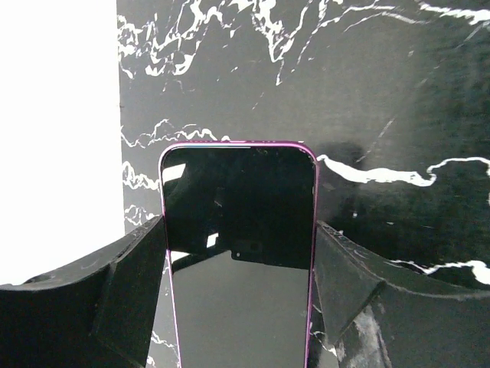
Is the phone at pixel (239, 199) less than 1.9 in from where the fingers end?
Yep.
